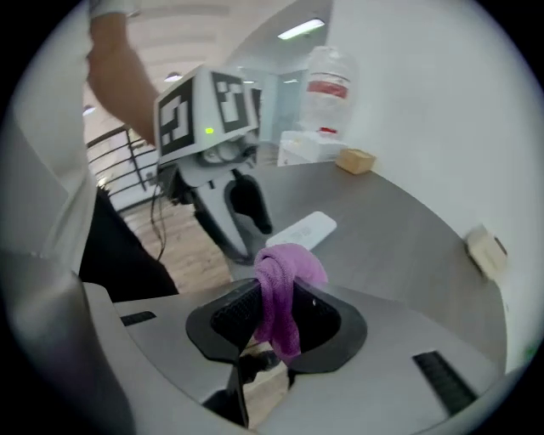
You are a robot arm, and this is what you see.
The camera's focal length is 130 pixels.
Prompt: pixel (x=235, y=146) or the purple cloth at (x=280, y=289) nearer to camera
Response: The purple cloth at (x=280, y=289).

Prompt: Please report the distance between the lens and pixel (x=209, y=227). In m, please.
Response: 0.121 m.

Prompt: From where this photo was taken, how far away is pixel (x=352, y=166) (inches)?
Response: 19.0 in.

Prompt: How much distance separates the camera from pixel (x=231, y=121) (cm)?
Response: 9.2 cm.

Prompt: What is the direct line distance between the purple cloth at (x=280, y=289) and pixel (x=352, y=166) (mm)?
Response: 570 mm.

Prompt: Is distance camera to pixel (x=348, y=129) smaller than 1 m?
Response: Yes.

